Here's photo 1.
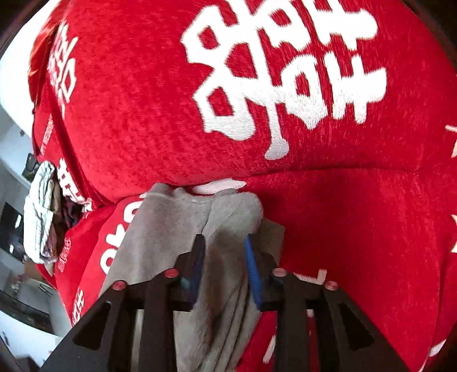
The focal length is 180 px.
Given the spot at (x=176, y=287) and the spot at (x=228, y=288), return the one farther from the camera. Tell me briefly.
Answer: I'd go with the spot at (x=228, y=288).
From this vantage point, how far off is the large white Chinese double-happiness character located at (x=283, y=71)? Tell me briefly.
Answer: I'd estimate 109 mm.
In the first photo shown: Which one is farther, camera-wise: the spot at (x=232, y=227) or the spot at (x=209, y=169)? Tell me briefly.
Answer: It's the spot at (x=209, y=169).
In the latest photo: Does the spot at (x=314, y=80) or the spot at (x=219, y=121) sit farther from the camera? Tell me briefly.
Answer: The spot at (x=219, y=121) sits farther back.
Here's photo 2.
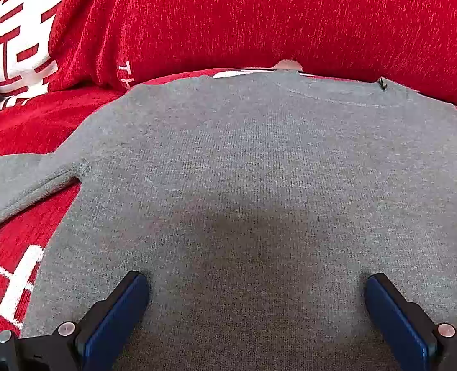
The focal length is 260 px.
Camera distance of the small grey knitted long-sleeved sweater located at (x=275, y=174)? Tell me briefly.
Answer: About 151 mm from the camera.
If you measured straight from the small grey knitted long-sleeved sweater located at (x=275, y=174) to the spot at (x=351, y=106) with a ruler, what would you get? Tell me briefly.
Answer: About 129 mm.
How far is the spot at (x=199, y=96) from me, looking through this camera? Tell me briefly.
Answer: Somewhere near 237 mm.
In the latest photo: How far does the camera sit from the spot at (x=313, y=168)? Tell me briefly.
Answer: It's roughly 153 mm from the lens.
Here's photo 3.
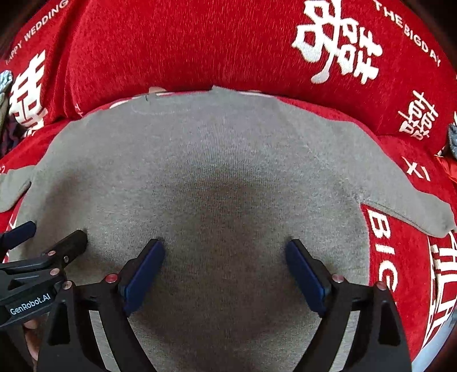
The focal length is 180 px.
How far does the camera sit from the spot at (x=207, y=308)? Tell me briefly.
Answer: 90 mm, roughly.
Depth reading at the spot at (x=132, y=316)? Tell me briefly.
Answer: Its depth is about 84 mm.
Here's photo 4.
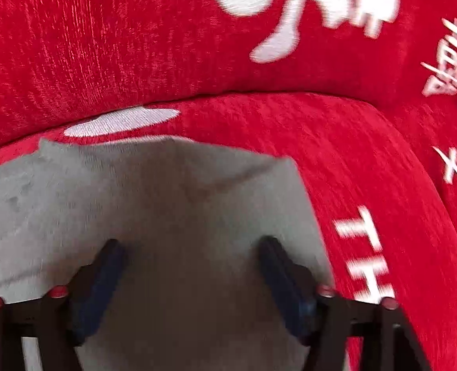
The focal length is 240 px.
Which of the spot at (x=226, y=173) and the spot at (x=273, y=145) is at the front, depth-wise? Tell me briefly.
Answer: That would be the spot at (x=226, y=173).
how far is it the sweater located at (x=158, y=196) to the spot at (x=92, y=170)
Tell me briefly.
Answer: roughly 50 mm
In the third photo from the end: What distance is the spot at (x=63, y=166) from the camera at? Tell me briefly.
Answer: Somewhere near 166 mm.
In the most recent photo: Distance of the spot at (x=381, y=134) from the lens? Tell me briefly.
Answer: 209 mm, roughly.
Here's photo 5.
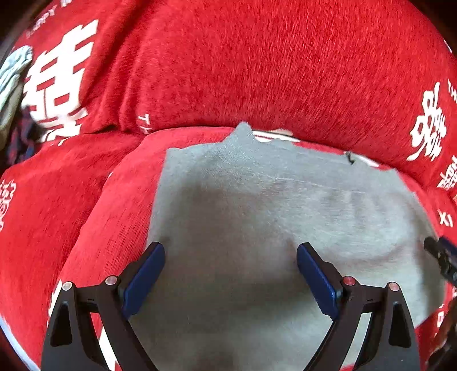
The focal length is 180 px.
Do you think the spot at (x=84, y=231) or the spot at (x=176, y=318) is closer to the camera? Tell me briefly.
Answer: The spot at (x=176, y=318) sits closer.
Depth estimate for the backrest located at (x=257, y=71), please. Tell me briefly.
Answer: The depth is 183 mm.
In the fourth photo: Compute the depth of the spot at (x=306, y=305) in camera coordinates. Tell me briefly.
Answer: 71 mm.
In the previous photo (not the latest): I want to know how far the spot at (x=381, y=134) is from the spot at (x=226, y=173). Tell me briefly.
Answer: Just about 180 mm.
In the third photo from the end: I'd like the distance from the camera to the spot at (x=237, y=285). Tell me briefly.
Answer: Somewhere near 98 mm.
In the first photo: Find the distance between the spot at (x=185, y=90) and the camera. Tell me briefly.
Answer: Somewhere near 146 mm.
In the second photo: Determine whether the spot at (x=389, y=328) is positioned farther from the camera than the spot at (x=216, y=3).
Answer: No
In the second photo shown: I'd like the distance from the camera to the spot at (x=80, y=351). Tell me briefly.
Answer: The depth is 57 mm.
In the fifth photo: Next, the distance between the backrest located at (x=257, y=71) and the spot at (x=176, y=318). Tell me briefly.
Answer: roughly 265 mm
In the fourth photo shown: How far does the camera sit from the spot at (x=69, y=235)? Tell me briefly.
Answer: It's roughly 111 mm from the lens.
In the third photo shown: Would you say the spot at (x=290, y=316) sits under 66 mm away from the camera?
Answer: No
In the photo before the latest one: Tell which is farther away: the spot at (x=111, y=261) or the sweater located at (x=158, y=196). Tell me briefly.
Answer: The sweater located at (x=158, y=196), it's more distant.
